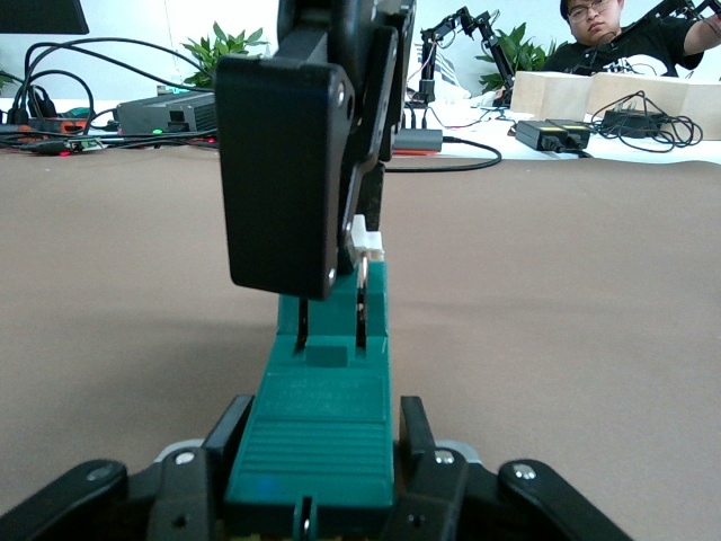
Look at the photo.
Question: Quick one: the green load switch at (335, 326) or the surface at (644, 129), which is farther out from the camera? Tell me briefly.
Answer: The surface at (644, 129) is the farther one.

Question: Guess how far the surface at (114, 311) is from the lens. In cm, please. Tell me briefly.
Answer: Around 23.9 cm.

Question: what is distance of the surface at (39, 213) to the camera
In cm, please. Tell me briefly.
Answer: Close to 37.3 cm.

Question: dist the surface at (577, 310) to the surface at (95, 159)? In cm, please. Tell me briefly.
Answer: roughly 58.1 cm

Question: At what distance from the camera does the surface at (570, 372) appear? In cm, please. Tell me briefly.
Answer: Somewhere near 19.7 cm.

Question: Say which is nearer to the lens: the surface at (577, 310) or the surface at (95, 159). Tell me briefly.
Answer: the surface at (577, 310)

